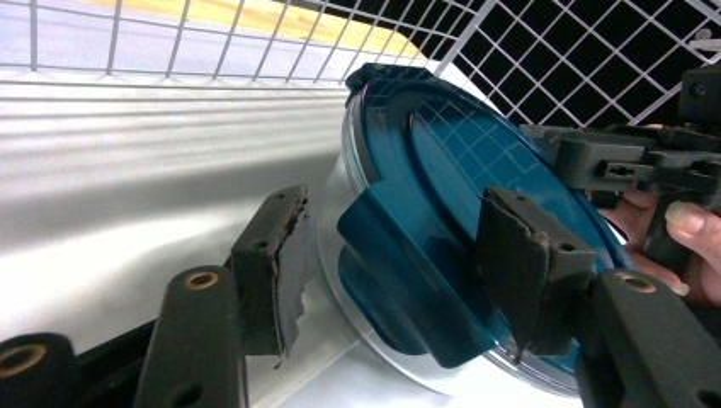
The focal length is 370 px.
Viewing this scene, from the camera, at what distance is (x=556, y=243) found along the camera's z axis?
7.1 cm

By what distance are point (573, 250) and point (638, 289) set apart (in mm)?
11

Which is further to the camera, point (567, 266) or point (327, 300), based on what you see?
point (327, 300)

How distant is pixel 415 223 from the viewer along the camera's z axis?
0.317ft

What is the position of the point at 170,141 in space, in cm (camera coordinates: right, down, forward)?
(-8.3, -2.7, 16.1)

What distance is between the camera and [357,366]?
0.511 feet

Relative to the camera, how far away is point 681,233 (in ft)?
0.671

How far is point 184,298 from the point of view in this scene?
0.206 ft

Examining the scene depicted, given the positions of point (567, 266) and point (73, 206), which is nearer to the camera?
point (567, 266)

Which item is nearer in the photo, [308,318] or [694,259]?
[308,318]

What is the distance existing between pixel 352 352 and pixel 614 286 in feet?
0.386

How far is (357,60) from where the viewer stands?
34.4 centimetres

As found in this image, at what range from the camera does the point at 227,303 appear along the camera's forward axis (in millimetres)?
62

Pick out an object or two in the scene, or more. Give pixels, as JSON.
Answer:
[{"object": "lid", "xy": [458, 196]}]

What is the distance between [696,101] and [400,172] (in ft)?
0.740

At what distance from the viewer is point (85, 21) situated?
0.624 ft

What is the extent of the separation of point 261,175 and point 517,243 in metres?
0.127

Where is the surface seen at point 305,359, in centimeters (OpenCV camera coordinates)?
(-2.1, 5.9, 14.1)
